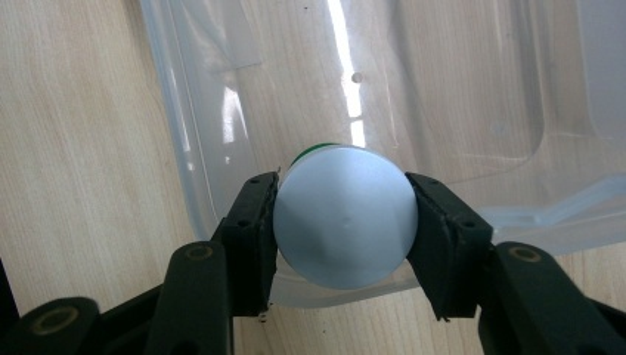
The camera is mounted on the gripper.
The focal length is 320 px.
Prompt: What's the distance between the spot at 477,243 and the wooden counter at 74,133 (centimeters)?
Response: Roughly 21.2 cm

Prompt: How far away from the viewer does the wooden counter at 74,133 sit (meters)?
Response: Roughly 0.184 m

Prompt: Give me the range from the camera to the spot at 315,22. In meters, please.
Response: Roughly 0.185 m

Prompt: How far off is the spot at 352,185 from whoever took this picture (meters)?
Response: Roughly 0.084 m

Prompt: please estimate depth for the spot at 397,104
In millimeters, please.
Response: Roughly 191 mm

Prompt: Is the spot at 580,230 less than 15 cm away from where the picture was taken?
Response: No

